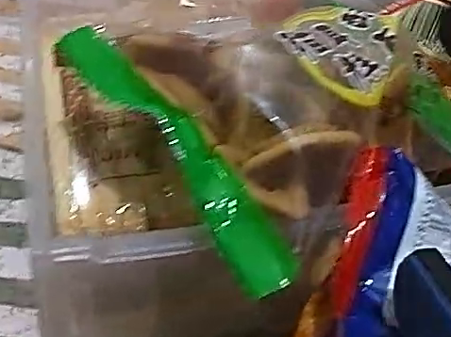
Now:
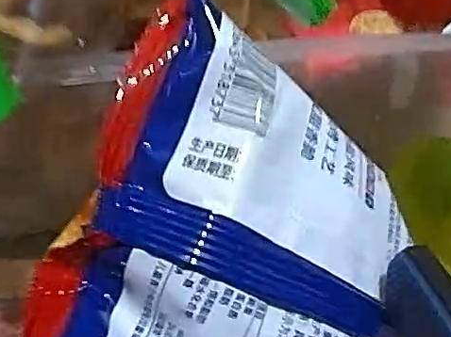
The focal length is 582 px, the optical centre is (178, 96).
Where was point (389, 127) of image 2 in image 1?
out of view
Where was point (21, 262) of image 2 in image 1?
out of view
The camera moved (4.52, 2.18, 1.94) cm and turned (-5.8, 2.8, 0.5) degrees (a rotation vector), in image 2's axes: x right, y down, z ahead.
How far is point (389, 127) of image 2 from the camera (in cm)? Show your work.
Same point in image 1: out of view, so can't triangulate
Depth by eye ≈ 17.5 cm
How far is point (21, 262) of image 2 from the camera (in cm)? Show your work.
Same point in image 1: out of view, so can't triangulate
Depth by eye ≈ 16.2 cm
